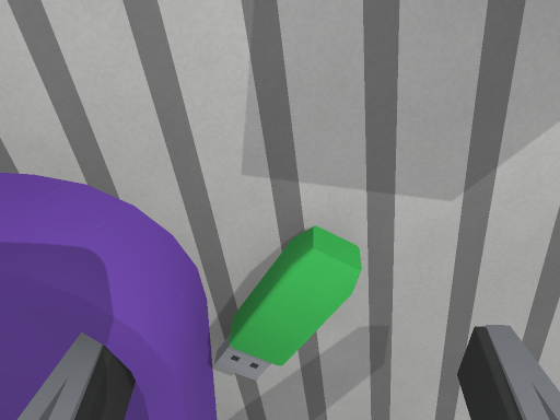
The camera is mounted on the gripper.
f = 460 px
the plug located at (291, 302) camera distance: 98 mm
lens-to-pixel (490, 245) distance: 99 mm
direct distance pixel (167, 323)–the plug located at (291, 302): 26 mm
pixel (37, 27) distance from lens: 77 mm
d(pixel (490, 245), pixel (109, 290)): 77 mm
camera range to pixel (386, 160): 88 mm
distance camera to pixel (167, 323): 90 mm
